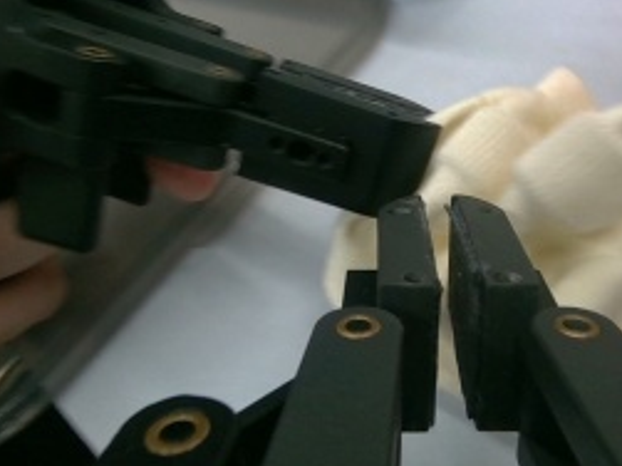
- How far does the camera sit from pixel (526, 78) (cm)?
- Somewhere near 17.1 centimeters.
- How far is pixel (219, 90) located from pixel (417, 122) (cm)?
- approx 4.1 centimeters
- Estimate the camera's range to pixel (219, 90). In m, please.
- Its depth is about 0.112 meters.
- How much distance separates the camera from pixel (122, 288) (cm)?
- I'd estimate 18.7 centimeters.
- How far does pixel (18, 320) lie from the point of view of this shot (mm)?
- Depth: 159 millimeters.
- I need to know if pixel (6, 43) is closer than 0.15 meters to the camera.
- Yes
